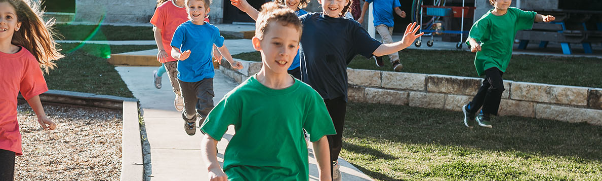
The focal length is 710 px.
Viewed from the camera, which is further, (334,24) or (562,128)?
(562,128)

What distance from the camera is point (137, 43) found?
16163 mm

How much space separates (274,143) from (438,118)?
5.35 metres

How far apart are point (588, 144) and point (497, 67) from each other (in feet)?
3.97

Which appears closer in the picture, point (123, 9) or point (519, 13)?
point (519, 13)

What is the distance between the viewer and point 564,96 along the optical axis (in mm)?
7824

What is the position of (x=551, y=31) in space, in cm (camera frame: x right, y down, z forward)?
(488, -117, 1452)

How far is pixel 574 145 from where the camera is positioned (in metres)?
6.72

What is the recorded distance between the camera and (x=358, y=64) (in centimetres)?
1047

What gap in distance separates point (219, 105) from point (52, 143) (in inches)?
149

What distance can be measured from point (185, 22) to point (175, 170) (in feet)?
5.34

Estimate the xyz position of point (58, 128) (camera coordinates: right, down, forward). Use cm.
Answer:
(-244, 38, 696)

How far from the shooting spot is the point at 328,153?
303cm

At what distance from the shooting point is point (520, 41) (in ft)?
49.6

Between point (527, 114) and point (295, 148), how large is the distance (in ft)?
18.6

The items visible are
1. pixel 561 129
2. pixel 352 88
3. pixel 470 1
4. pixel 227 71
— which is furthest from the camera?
pixel 470 1

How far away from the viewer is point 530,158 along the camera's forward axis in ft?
20.0

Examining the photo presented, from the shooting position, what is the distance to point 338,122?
456 centimetres

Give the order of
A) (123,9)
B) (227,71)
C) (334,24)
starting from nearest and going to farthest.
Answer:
(334,24), (227,71), (123,9)

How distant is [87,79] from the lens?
34.1 ft

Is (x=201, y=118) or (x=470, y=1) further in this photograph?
(x=470, y=1)

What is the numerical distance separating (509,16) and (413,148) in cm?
141

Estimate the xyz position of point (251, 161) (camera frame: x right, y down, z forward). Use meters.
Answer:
(-0.20, 0.29, 2.90)
